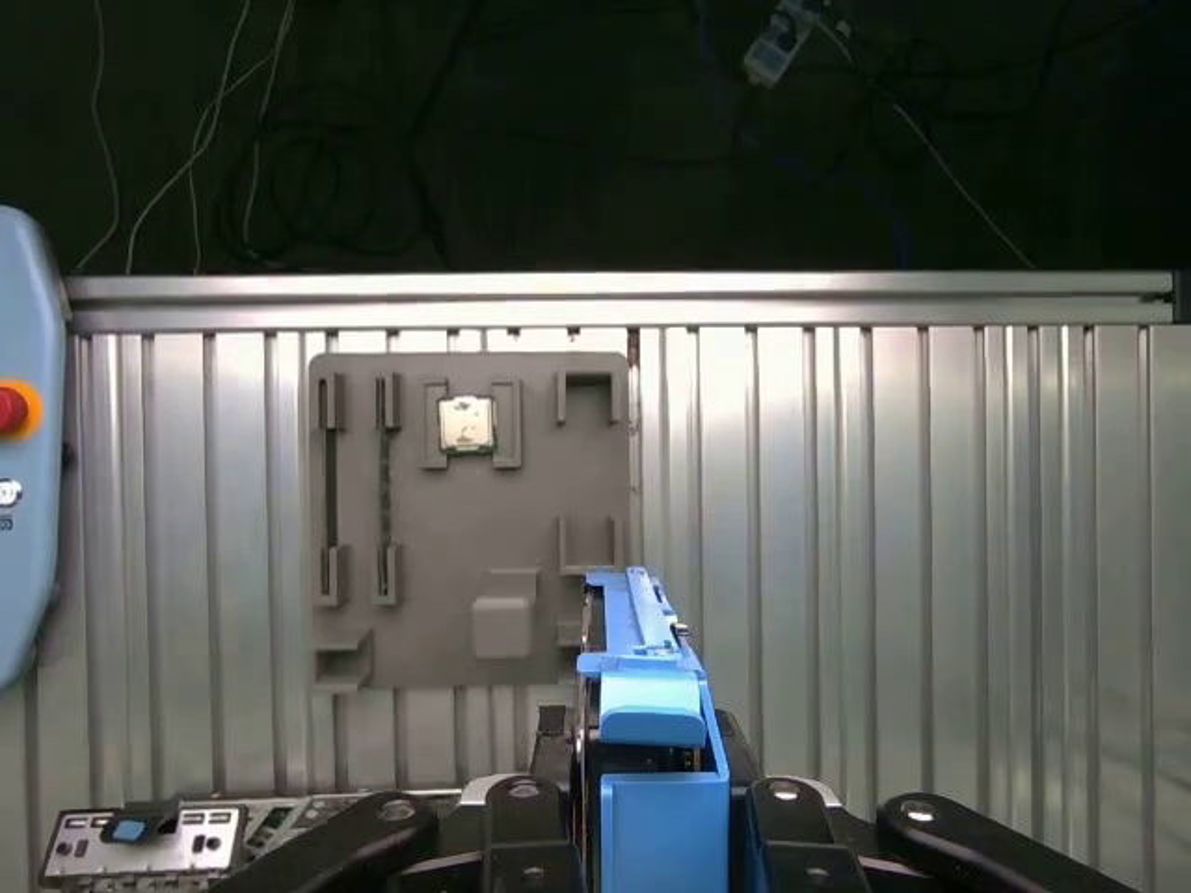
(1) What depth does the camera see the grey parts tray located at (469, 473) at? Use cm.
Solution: 47.8cm
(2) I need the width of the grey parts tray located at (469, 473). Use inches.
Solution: 7.9in
